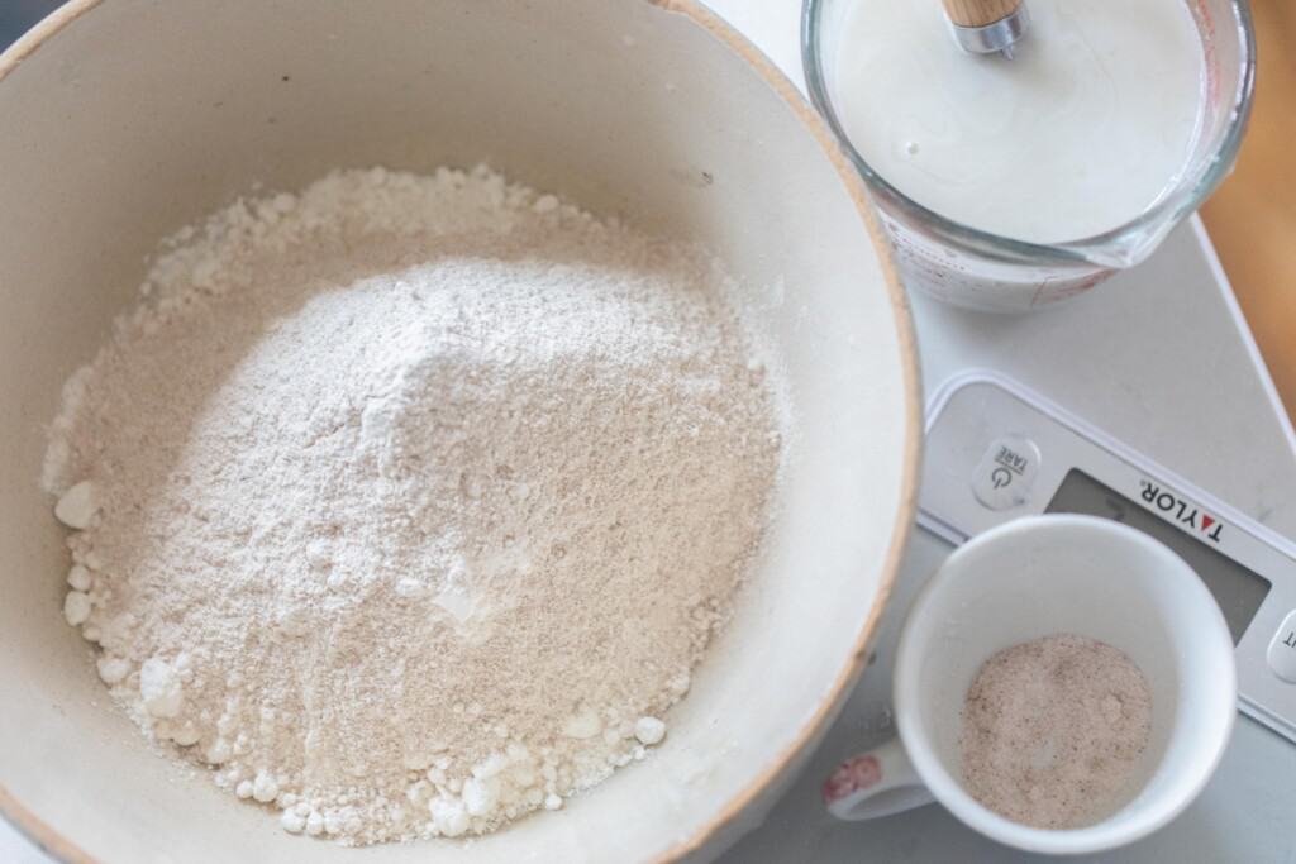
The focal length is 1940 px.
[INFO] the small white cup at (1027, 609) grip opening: 8 centimetres
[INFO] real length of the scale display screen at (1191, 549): 6 centimetres
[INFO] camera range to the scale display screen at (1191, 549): 53 centimetres
